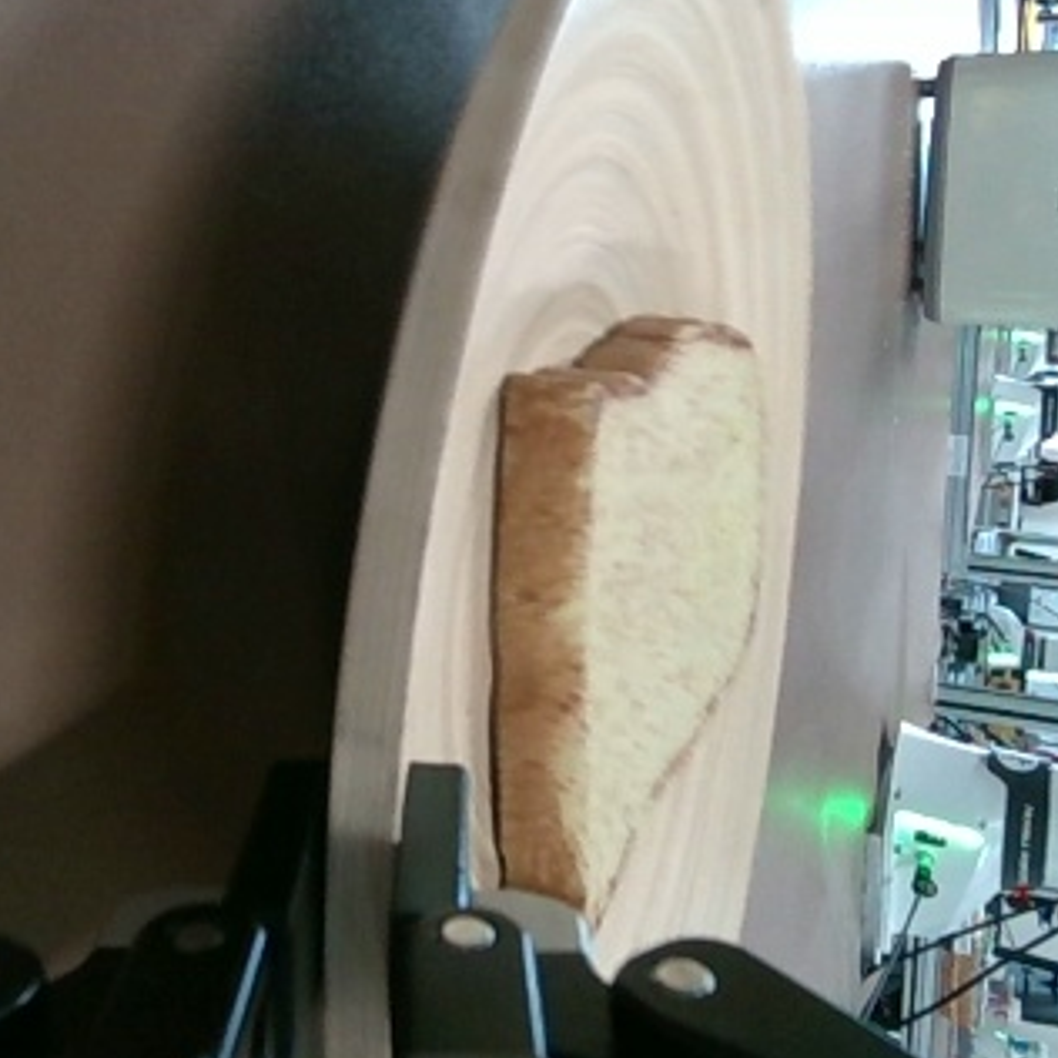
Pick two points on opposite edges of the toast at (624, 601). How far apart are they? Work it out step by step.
Physical size ≈ 12.5 cm
Opposite edges: (614, 892), (634, 320)
Size in the image = √((634 - 614)² + (892 - 320)²) = 572 px
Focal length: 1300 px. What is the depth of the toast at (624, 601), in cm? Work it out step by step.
Depth = focal length × physical size / size in the image = 1300 × 12.5 / 572 = 28.4 cm
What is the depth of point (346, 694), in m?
0.15
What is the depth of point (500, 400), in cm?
24.5
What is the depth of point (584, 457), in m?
0.24
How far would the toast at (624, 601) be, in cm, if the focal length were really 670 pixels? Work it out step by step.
Depth = focal length × physical size / size in the image = 670 × 12.5 / 572 = 14.6 cm
